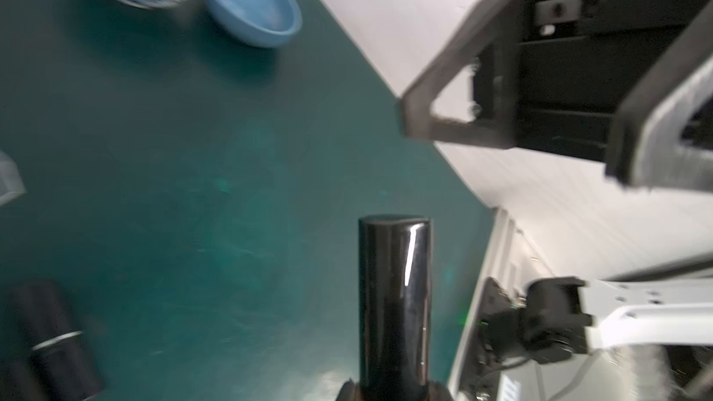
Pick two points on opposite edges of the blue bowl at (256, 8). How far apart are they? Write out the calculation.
Physical size ≈ 11.3 cm
Opposite edges: (211, 14), (301, 14)
Size in the image = 301 - 211 = 90 px
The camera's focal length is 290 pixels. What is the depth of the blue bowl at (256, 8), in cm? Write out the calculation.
Distance = focal length * physical size / size in the image = 290 * 11.3 / 90 = 36.4 cm
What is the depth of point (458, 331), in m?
0.419
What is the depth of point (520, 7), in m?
0.127
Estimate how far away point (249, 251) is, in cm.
27.7
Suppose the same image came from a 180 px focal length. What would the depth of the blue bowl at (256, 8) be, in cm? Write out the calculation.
Distance = focal length * physical size / size in the image = 180 * 11.3 / 90 = 22.6 cm
